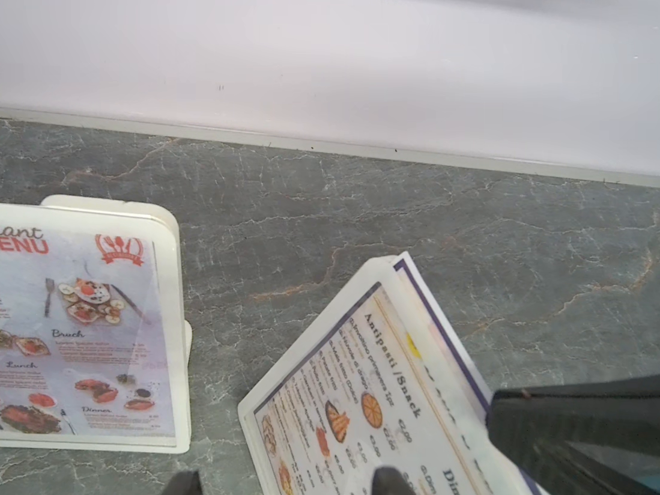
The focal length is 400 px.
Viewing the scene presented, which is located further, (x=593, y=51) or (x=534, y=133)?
(x=534, y=133)

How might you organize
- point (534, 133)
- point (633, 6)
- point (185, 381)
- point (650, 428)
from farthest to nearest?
1. point (534, 133)
2. point (633, 6)
3. point (185, 381)
4. point (650, 428)

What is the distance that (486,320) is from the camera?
1.470 feet

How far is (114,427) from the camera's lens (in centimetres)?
27.2

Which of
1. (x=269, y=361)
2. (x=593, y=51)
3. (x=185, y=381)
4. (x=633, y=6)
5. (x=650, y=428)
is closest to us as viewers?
(x=650, y=428)

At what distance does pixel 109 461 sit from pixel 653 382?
13.19 inches

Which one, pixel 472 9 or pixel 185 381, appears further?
pixel 472 9

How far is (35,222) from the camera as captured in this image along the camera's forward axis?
0.529 feet

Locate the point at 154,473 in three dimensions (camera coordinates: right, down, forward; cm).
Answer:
(-13.9, 16.6, 29.6)

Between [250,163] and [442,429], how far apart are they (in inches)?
14.95

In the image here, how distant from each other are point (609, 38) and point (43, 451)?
0.67 meters

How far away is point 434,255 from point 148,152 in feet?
1.14

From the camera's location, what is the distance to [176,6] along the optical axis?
40.1 centimetres

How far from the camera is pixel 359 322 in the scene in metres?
0.20

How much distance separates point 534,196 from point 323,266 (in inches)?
12.17

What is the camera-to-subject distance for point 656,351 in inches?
19.01

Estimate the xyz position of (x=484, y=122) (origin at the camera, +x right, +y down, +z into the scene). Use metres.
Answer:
(0.191, -0.148, 0.556)

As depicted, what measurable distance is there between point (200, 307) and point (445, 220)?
0.30 metres

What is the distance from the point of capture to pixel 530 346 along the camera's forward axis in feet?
1.46

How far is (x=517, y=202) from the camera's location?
0.55 m

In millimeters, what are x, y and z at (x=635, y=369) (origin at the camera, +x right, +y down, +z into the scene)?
(314, 121, 465)

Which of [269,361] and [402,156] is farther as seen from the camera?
[402,156]

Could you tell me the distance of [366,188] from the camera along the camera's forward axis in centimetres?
50.4
